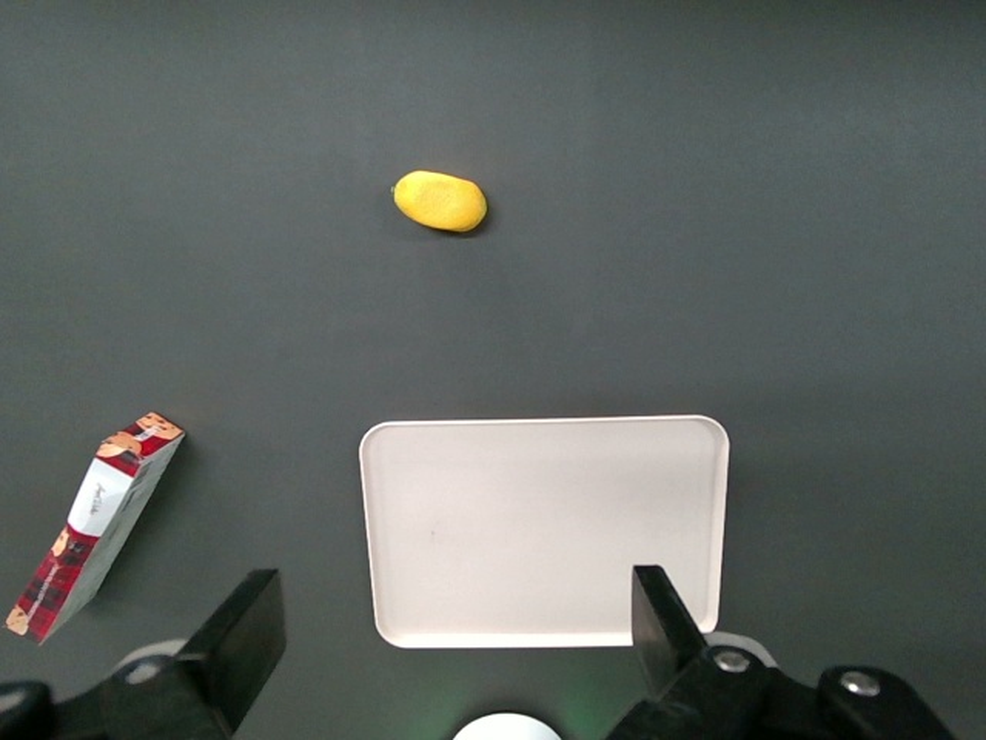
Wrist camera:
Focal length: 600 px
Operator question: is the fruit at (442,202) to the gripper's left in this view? yes
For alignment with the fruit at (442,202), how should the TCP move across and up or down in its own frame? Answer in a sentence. The sideways and vertical offset from the gripper's axis to the fruit at (442,202) is 34 mm left and 145 mm up.
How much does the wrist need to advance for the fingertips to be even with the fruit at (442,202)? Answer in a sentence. Along where the gripper points, the separation between its tips and the fruit at (442,202) is 401 mm.
